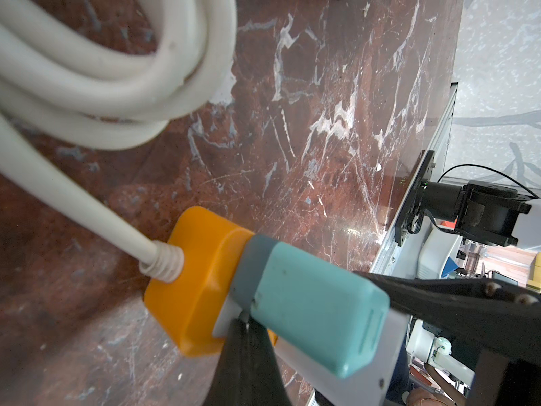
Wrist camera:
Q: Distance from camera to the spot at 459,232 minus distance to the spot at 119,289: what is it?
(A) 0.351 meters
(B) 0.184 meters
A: A
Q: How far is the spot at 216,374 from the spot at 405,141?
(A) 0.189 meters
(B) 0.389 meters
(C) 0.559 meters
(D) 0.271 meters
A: B
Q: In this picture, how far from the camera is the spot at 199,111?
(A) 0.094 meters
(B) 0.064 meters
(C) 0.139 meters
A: A
